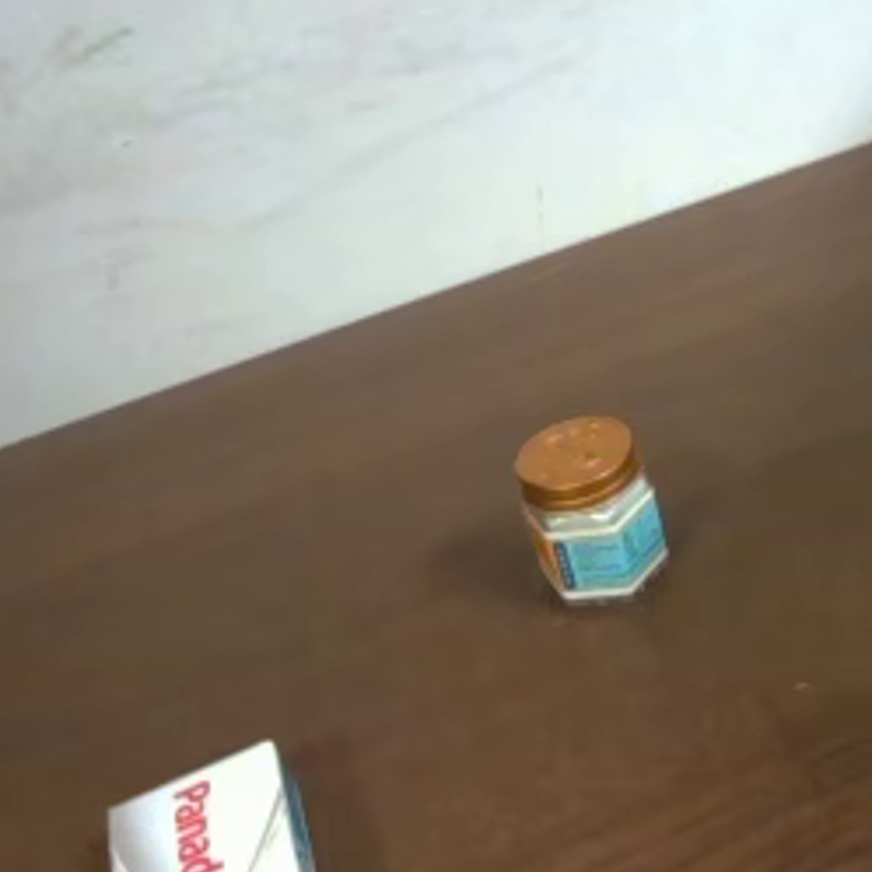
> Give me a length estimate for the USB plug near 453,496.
USB plug not visible
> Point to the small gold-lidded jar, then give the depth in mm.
586,513, 362 mm
